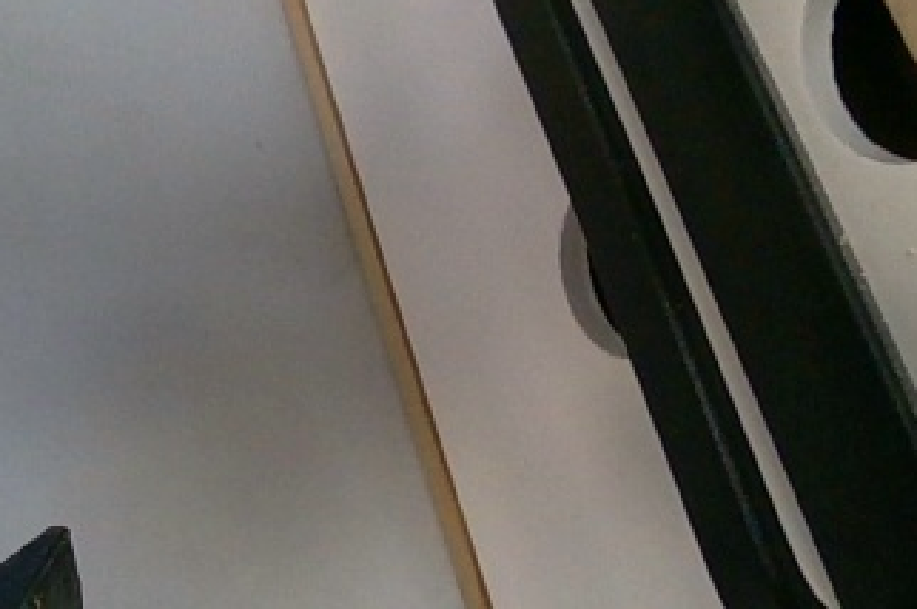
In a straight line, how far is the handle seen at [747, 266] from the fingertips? 117 mm
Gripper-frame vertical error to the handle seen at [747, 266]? down by 25 mm
